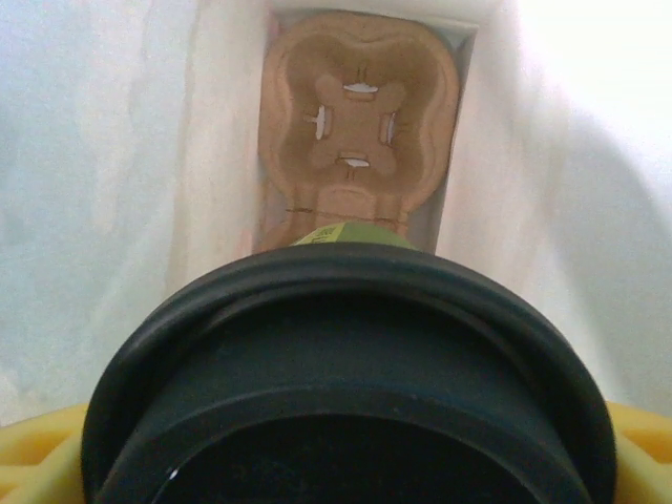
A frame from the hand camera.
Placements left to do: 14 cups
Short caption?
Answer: Round black object above a molded brown carrier
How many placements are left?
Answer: There are 14 cups left to place.
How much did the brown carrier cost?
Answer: Can't tell from the photo
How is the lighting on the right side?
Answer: Bright, washed out at the top
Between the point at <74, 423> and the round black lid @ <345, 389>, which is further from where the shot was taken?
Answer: the point at <74, 423>
